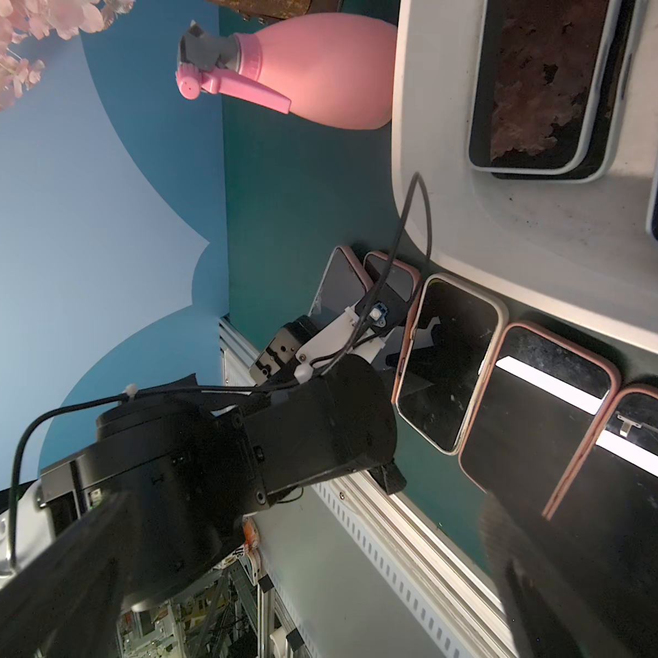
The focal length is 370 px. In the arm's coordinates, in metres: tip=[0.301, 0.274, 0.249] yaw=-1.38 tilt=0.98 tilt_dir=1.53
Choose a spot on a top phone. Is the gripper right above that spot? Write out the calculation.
Top phone: at (550, 391)
Spot straight below the gripper: (633, 346)
Offset right in the picture ≈ -0.037 m
Offset up in the picture ≈ -0.041 m
Picture right, in the arm's axes = (cos(yaw), sin(yaw)) = (cos(-1.38), sin(-1.38)) = (0.190, -0.982)
Picture up, in the arm's axes = (-sin(yaw), cos(yaw)) = (0.982, 0.190)
Move = offset right × picture right + offset up × picture up = -0.037 × (0.190, -0.982) + (-0.041) × (0.982, 0.190) = (-0.047, 0.029) m
Target = tip + move = (0.301, 0.274) + (-0.047, 0.029) = (0.254, 0.303) m
Distance to move = √((-0.047)² + 0.029²) = 0.055 m
Lined up (within 0.02 m)? 0.055 ≥ 0.02, so no
